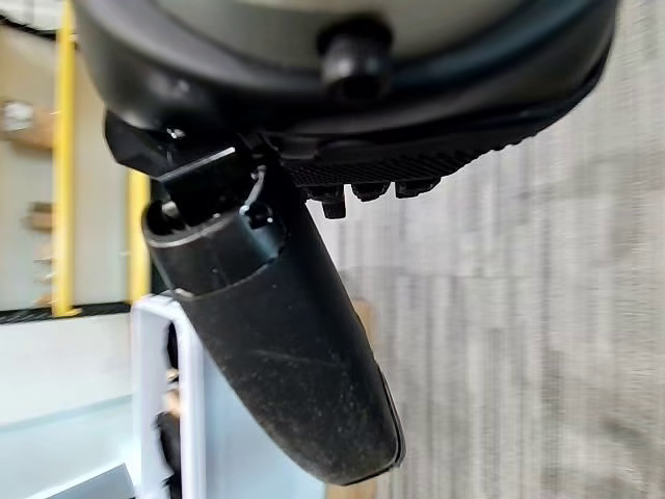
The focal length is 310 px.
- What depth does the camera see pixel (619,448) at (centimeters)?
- 45cm, roughly.
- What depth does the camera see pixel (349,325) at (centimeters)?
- 7cm, roughly.
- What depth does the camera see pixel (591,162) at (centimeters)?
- 47cm, roughly.
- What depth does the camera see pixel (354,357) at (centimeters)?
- 7cm, roughly.
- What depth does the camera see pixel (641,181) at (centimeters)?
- 42cm, roughly.
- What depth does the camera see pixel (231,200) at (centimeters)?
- 6cm, roughly.
